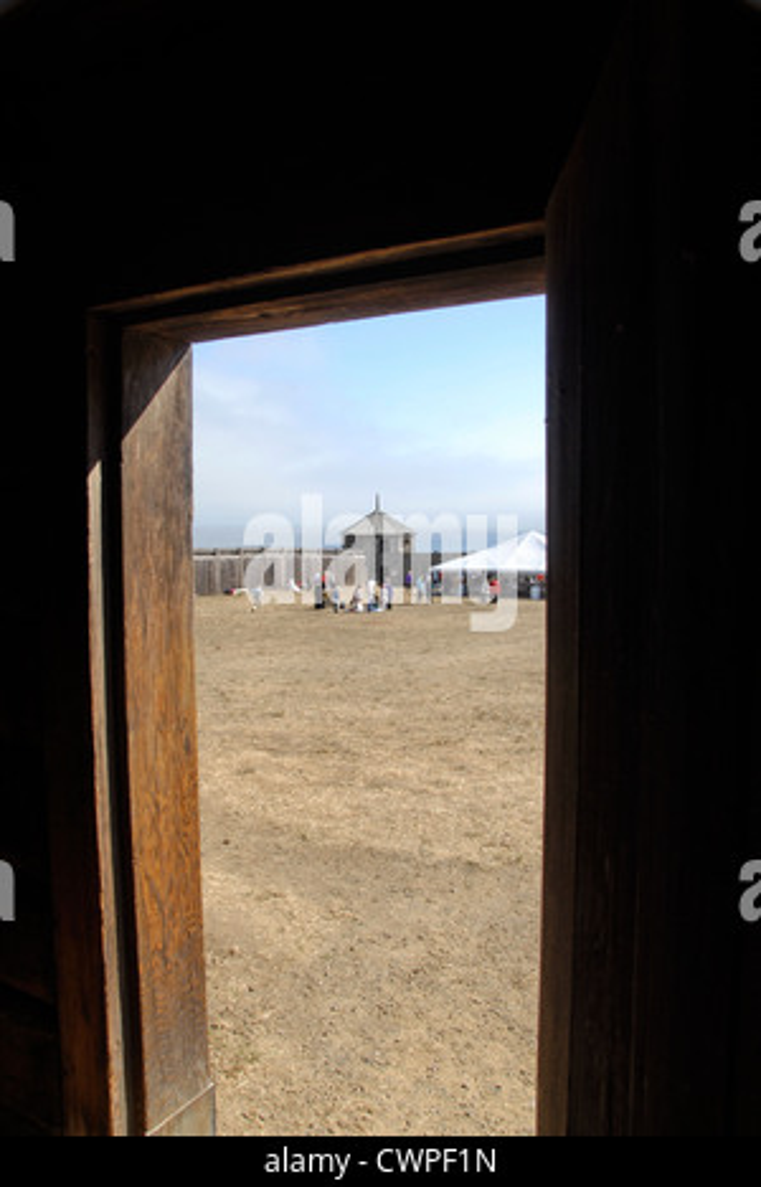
**Question:** What depth would a depth sensor at the camera report for the wooden door frame? [feet]
**Answer:** 6.2 feet

**Question:** How long would the wooden door frame be if I held it up to a ruler? [feet]
**Answer:** 6.2 feet

